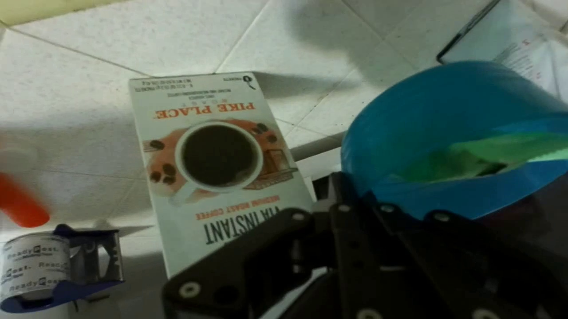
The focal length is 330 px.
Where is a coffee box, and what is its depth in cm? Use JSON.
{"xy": [225, 180], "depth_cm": 18.0}
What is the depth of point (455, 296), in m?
0.07
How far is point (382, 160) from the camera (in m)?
0.13
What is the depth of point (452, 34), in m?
0.30
